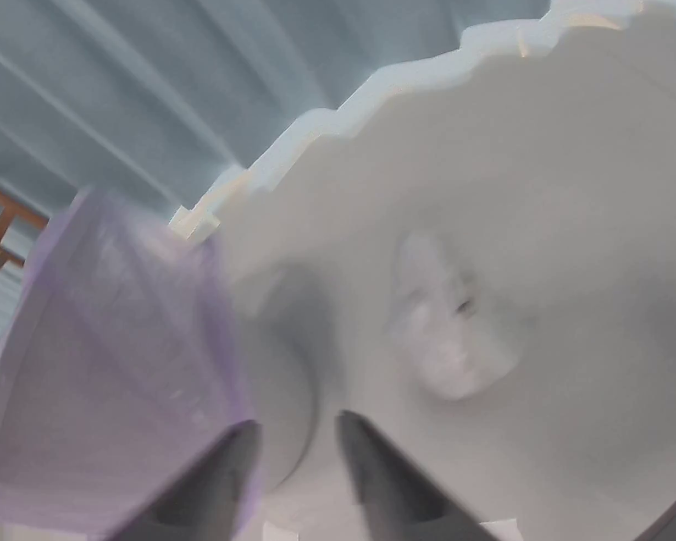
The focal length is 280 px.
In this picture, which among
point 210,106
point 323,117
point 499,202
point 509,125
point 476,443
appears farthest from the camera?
point 323,117

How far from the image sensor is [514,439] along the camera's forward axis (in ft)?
0.531

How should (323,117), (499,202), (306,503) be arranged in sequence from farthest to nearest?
(323,117) > (499,202) > (306,503)

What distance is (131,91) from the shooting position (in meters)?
0.433

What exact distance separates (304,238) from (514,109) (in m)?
0.332

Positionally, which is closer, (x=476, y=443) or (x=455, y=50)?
(x=476, y=443)

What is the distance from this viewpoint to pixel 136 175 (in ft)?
1.914

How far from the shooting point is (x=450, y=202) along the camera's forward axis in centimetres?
29.5

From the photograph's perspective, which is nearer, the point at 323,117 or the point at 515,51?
the point at 515,51

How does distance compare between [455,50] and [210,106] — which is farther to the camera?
[210,106]

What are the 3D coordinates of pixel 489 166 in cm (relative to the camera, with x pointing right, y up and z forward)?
(17.0, 11.4, 28.9)

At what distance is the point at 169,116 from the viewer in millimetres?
506

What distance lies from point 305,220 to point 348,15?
0.389 meters

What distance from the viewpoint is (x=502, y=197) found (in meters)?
0.264

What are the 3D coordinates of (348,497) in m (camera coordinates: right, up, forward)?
(0.013, -0.183, 0.192)

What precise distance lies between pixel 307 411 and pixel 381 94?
21.32 inches

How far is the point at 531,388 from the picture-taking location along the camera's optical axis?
17.3cm

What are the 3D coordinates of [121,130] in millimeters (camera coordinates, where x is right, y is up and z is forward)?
(-448, 301, 457)

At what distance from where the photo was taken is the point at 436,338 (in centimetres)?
18.1

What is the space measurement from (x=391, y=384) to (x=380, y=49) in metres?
0.551

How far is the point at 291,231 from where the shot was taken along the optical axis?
16.47 inches

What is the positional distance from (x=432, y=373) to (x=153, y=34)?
0.623 m

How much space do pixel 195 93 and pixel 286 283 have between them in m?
0.398
